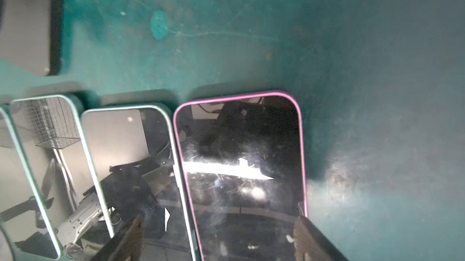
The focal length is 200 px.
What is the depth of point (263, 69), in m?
0.11
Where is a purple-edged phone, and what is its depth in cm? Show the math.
Location: (238, 134)
Edges: (191, 205), (305, 192)
Size in pixels = √((305 - 191)² + (205 - 192)²) = 115 px
True size ≈ 7.2 cm
Distance from the camera = focal length · true size / size in pixels = 200 · 7.2 / 115 = 12.5 cm
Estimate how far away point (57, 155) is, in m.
0.16
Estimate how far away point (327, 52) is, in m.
0.10
